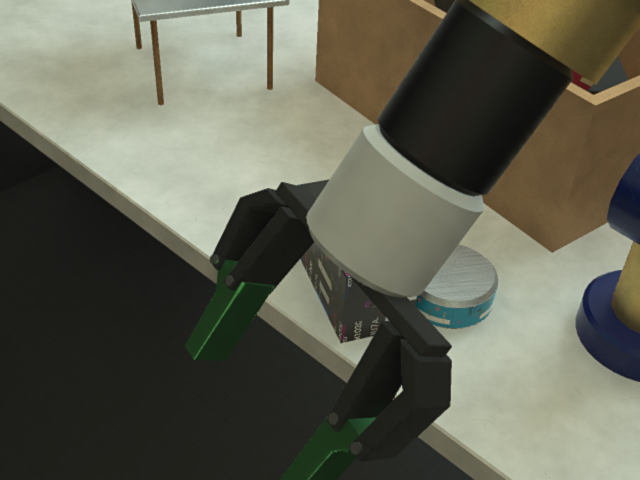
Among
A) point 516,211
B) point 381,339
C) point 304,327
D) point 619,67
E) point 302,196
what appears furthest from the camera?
point 619,67

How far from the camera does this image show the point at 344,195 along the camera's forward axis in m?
0.312

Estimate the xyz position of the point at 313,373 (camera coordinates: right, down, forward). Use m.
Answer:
(-0.014, 0.284, 1.789)

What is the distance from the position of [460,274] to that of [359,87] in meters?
0.335

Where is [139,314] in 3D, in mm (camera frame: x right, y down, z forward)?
(-408, 168, 1900)

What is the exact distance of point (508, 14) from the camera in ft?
0.895

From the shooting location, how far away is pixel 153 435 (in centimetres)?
165.2

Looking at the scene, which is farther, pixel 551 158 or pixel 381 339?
pixel 551 158

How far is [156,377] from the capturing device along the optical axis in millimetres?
1763

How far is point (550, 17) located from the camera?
27.0cm

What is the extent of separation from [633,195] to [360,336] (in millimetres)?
253

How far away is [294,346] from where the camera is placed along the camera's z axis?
1.846 metres

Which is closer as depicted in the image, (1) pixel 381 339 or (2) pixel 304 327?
(1) pixel 381 339

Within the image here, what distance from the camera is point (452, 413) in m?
0.680

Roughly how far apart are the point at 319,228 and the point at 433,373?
0.225 feet

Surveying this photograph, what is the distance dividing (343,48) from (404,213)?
2.398 feet

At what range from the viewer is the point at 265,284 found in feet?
1.242

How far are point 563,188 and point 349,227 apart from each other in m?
0.532

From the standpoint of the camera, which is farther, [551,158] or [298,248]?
[551,158]

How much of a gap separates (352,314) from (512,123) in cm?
43.3

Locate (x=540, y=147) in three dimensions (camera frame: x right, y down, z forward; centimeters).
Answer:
(20.9, -8.8, 79.8)

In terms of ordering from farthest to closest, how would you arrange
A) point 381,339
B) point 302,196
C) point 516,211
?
point 516,211 > point 302,196 > point 381,339

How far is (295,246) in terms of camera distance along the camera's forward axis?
0.368m
